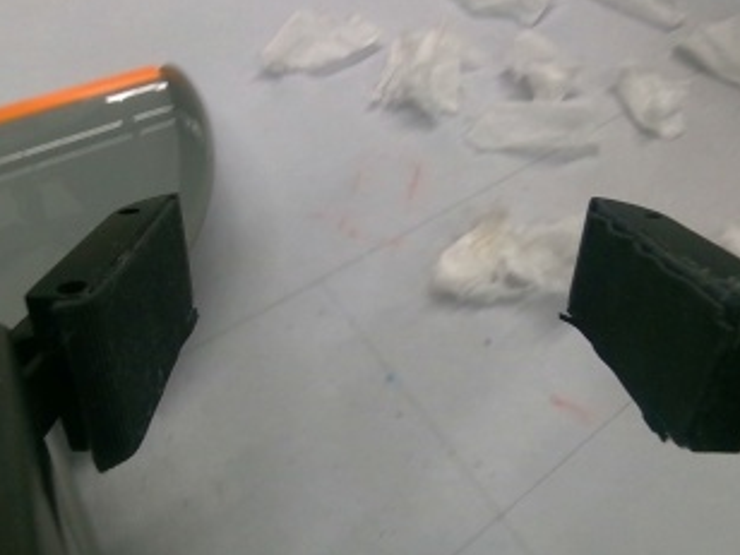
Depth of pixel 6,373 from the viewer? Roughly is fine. Roughly 6 centimetres from the viewpoint.
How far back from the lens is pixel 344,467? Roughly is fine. 15 centimetres, roughly.
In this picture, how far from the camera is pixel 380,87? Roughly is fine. Close to 24 centimetres.
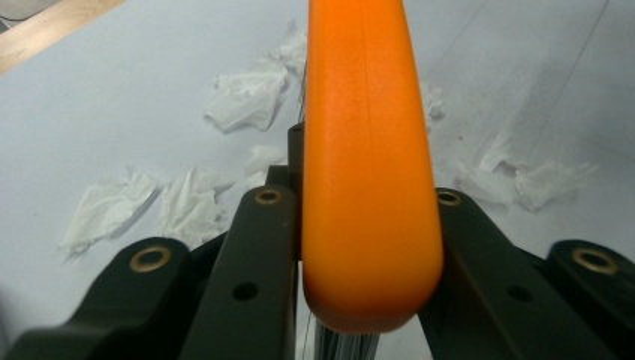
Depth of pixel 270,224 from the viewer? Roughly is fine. Roughly 7 centimetres from the viewpoint.
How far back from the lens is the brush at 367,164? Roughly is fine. 7 centimetres, roughly.
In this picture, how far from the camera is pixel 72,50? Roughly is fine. Close to 29 centimetres.
